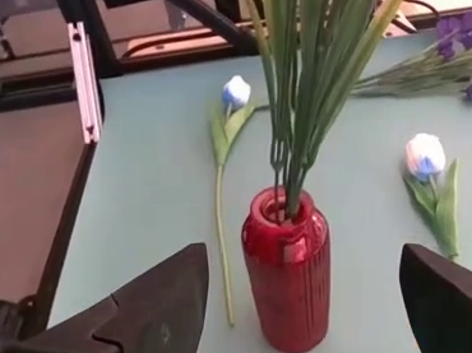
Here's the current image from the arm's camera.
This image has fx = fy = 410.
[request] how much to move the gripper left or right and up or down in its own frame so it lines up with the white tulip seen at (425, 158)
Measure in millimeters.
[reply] right: 140 millimeters / down: 53 millimeters
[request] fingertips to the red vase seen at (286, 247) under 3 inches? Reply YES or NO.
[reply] NO
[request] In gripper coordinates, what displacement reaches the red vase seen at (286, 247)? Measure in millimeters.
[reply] left: 1 millimeter / down: 51 millimeters / forward: 102 millimeters
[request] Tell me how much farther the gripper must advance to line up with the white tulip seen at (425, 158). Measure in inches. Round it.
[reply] 11 inches
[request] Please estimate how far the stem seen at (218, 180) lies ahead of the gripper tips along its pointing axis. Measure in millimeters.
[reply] 321 millimeters
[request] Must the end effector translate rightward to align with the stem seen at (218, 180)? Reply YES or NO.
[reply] NO
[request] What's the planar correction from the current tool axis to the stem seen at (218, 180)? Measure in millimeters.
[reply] left: 64 millimeters / down: 87 millimeters
